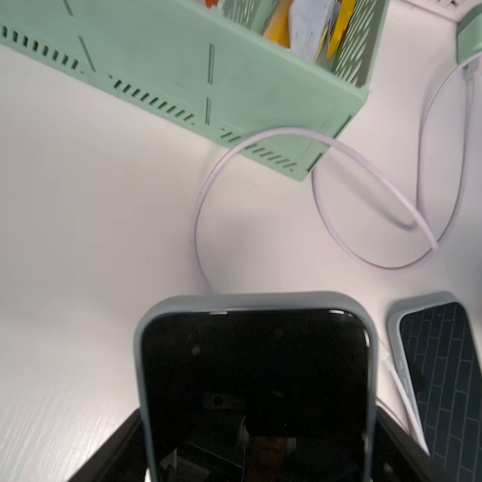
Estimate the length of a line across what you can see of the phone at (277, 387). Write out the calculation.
Real size ≈ 6.7 cm
Edge pixels: (139, 387), (375, 387)
Size in the image = 375 - 139 = 236 px
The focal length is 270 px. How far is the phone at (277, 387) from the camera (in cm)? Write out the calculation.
Depth = focal length * real size / size in the image = 270 * 6.7 / 236 = 7.7 cm
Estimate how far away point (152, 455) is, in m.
0.079
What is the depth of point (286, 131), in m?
0.169
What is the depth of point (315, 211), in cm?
21.9
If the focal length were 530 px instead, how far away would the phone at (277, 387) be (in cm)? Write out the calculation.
Depth = focal length * real size / size in the image = 530 * 6.7 / 236 = 15.0 cm
